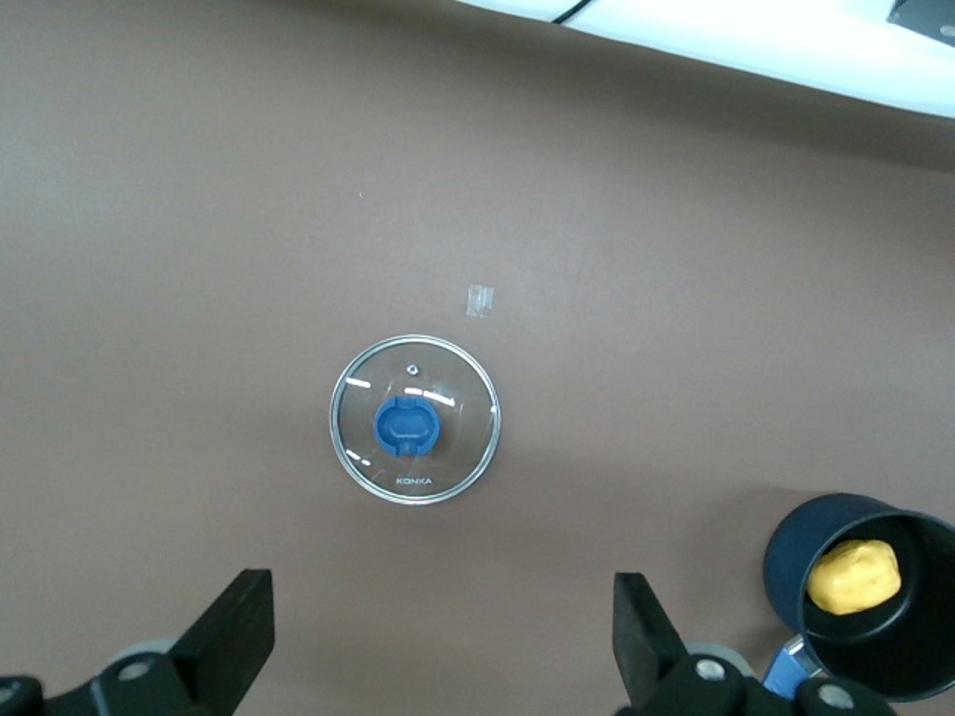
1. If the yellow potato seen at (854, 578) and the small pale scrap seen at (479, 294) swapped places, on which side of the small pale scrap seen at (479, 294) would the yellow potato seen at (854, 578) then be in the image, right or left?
left
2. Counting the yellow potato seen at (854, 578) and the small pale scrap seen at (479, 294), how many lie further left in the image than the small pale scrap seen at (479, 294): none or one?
none
